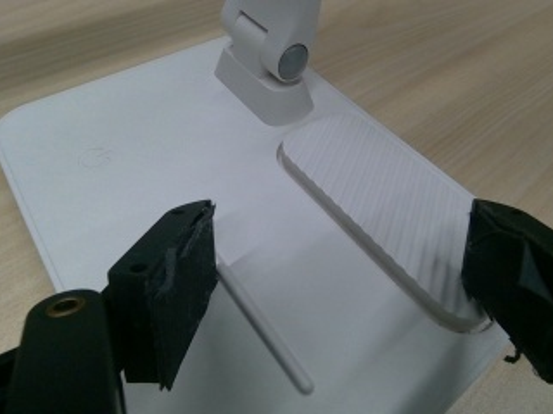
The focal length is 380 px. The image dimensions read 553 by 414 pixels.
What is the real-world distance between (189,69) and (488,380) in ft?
0.537

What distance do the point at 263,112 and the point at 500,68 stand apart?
0.149m

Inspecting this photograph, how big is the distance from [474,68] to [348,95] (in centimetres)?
8.2

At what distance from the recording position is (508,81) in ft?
0.640

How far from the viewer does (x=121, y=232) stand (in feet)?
0.350

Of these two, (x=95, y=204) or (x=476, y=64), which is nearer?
(x=95, y=204)

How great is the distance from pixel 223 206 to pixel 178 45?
4.87 inches

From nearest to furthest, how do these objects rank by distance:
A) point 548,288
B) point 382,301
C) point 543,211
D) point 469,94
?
point 548,288, point 382,301, point 543,211, point 469,94

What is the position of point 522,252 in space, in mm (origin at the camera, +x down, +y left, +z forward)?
(9, -49, 70)

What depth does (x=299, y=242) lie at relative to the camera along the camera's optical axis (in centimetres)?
12.0

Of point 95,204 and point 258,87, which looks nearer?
point 95,204

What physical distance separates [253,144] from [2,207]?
9.0 cm

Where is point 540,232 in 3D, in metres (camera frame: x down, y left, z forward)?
(0.005, -0.054, 0.072)

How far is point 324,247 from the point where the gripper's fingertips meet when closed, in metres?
0.010

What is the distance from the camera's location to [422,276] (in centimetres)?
10.4

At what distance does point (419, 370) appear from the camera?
0.323ft

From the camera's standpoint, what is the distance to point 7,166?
0.139 meters

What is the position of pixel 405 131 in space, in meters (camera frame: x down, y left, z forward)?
(-0.034, -0.059, 0.167)

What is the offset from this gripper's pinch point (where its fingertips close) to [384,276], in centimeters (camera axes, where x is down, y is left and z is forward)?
(1.4, -1.4, 0.1)

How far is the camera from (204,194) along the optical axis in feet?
0.430

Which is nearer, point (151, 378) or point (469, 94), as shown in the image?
point (151, 378)

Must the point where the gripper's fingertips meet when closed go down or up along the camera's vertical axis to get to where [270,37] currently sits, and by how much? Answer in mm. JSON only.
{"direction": "up", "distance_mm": 68}

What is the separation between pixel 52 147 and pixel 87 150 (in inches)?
0.51

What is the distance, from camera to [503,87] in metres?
0.192

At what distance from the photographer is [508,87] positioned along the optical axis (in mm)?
192

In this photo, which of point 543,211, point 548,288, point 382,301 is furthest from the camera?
point 543,211

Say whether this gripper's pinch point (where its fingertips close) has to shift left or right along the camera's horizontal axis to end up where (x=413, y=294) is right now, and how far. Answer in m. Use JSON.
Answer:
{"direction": "right", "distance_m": 0.022}
